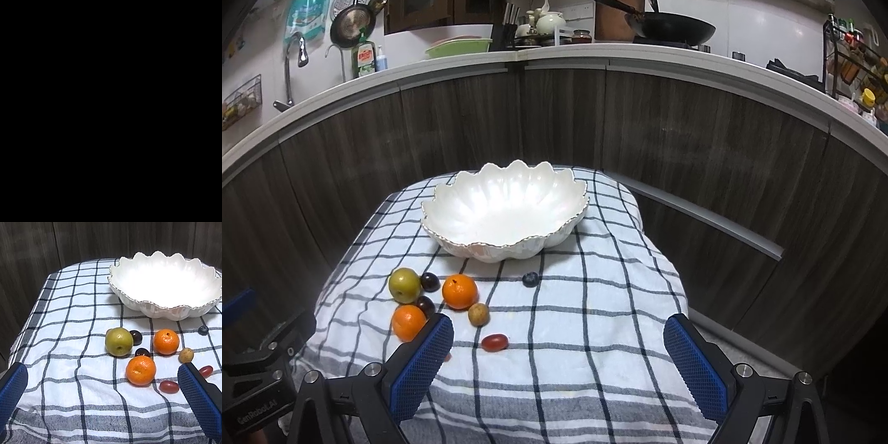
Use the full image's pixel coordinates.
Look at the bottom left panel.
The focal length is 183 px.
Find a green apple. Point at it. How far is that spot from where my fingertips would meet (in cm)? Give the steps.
Where the fingertips would meet: at (102, 359), depth ≈ 13.1 cm
Green apple: at (119, 341), depth ≈ 28.8 cm
Forward = object depth - fingertip depth = 28.8 - 13.1 = 15.7 cm
Right of the fingertips ≈ 2.7 cm
Down from the fingertips ≈ 1.2 cm
Total distance = √(forward² + right² + down²) = √(15.7² + 2.7² + 1.2²) = 16.0 cm
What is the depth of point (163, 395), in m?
0.235
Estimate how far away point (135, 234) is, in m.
0.910
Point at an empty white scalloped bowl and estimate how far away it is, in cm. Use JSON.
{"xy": [166, 288], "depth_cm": 47.1}
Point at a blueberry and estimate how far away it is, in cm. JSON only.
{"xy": [203, 330], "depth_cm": 32.1}
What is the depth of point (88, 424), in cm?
21.0
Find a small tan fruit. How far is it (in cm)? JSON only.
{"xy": [186, 355], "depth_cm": 27.0}
